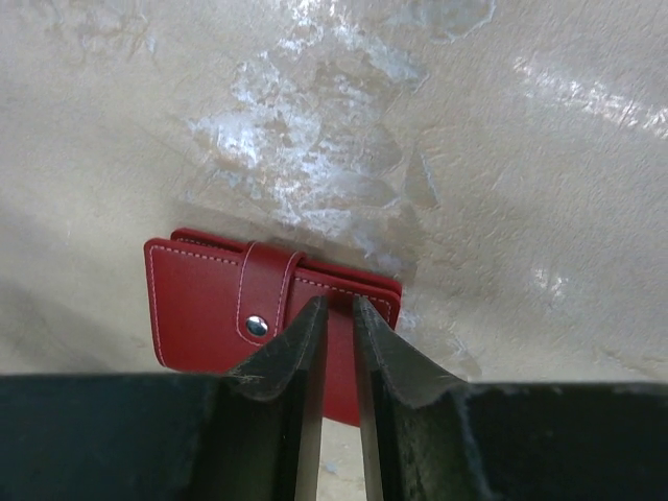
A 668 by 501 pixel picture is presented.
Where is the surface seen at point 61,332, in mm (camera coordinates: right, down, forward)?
(-162, 43, 233)

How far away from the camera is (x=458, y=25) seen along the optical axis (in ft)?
0.41

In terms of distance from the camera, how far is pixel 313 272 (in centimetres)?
15.7

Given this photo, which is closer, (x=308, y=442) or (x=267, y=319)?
(x=308, y=442)

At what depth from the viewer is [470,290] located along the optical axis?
6.34 inches

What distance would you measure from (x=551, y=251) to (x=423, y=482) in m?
0.13

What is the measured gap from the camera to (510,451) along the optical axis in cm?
3.0

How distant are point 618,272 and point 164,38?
0.18m

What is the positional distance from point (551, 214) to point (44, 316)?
263 millimetres

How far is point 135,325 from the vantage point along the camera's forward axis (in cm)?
21.6

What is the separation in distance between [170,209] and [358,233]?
3.31 inches

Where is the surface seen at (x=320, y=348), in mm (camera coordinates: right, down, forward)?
(-6, 25, 113)

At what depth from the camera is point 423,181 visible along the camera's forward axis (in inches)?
5.81

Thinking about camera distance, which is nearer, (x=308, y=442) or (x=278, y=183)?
(x=308, y=442)

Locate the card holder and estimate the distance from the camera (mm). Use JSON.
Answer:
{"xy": [198, 313], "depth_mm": 171}

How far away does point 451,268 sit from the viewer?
159 mm

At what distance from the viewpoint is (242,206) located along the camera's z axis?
170 mm

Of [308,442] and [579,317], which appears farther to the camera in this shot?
[579,317]
